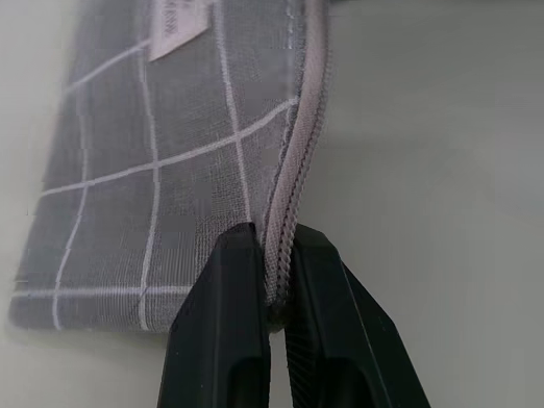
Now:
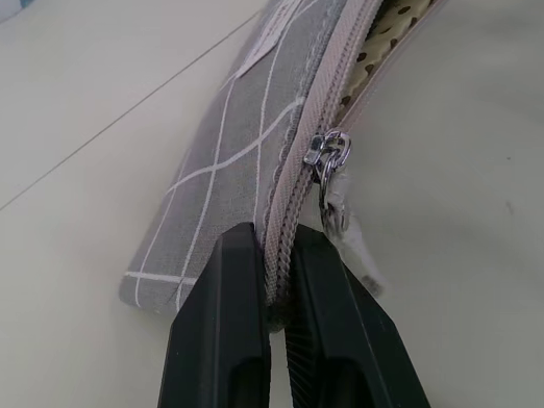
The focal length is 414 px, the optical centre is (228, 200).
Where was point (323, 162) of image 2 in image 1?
moved
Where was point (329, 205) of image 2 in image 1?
moved
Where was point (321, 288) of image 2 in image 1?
on the gripper
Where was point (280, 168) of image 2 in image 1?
moved
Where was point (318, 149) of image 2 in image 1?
moved
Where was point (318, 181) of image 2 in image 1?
moved
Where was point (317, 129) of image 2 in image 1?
moved
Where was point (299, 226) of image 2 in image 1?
on the gripper
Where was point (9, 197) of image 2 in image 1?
out of view
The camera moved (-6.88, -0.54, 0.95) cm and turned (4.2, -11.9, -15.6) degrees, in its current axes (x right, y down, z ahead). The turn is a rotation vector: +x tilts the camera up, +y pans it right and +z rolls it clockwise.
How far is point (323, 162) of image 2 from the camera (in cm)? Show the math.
Same point in image 1: it moved, so can't triangulate
Estimated depth ≈ 8.2 cm
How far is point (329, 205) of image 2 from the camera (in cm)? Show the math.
Same point in image 1: it moved, so can't triangulate
Estimated depth ≈ 8.3 cm
